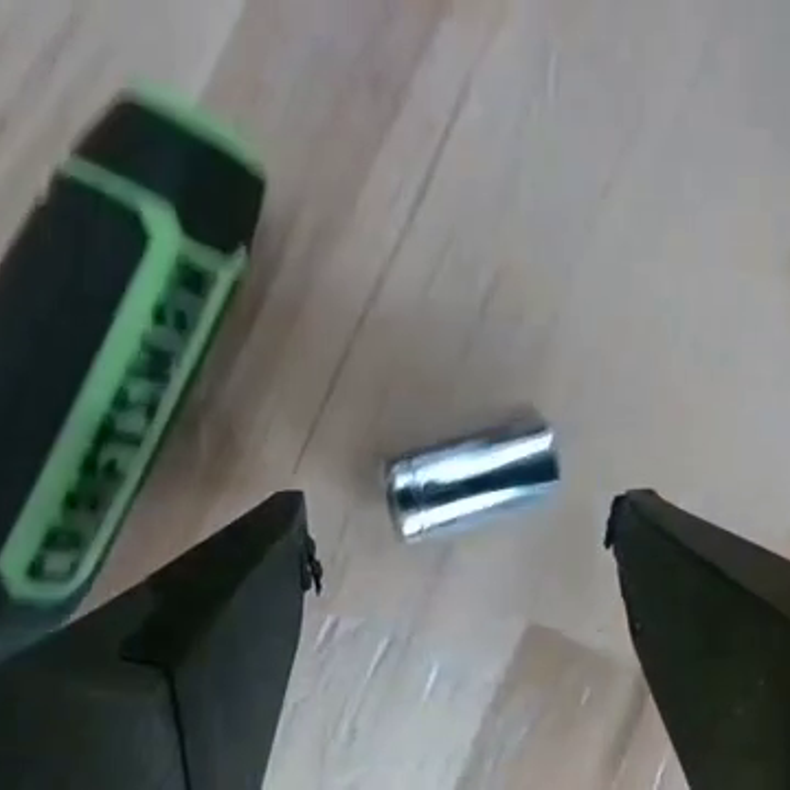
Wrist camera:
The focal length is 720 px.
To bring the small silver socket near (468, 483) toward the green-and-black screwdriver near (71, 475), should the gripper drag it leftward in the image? yes
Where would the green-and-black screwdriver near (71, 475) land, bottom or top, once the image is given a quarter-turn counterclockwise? bottom
